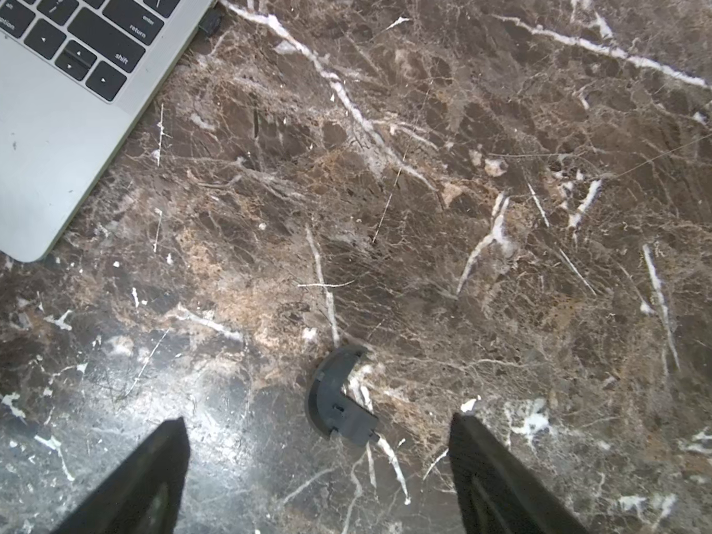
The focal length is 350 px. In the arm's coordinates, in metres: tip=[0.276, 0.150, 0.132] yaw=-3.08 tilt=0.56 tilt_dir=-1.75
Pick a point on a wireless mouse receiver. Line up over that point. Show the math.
Wireless mouse receiver: pixel (211, 24)
Spot straight below the gripper: (292, 343)
Offset right in the image: about -0.049 m
Offset up in the image: about 0.174 m
Image right, in the arm's axes = (cos(yaw), sin(yaw)) = (cos(-3.08), sin(-3.08)) = (-0.998, -0.062)
Image up, in the arm's axes = (-sin(yaw), cos(yaw)) = (0.062, -0.998)
Move = offset right * image right + offset up * image up = -0.049 * (-0.998, -0.062) + 0.174 * (0.062, -0.998) = (0.060, -0.171) m
Goal = tip + move = (0.276, 0.150) + (0.060, -0.171) = (0.336, -0.021) m
Distance to move = sqrt(0.060^2 + (-0.171)^2) = 0.181 m
Lined up to begin with (within 0.02 m)? 0.181 >= 0.02, so no
